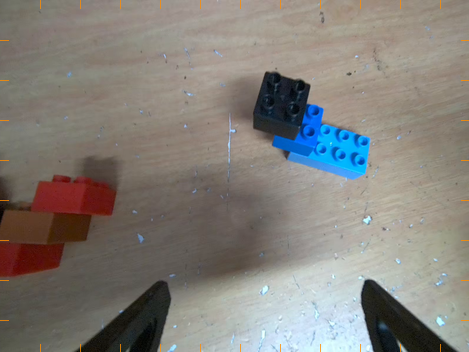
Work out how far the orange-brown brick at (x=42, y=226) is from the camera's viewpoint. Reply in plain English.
About 5.0 inches from the camera.
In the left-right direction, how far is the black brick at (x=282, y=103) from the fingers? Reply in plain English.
0.6 inches to the right or so.
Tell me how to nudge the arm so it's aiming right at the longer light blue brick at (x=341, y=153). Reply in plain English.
Shift it 2.6 inches to the right and 1.3 inches up.
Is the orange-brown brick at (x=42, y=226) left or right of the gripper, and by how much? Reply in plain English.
Looks like 5.6 inches to the left.
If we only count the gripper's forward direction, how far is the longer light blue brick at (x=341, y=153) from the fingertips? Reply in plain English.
3.5 inches forward.
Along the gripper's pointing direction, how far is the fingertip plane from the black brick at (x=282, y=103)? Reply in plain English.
Roughly 2.8 inches ahead of the tips.
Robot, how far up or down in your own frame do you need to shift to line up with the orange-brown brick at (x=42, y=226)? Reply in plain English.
I'd say 0.2 inches up.
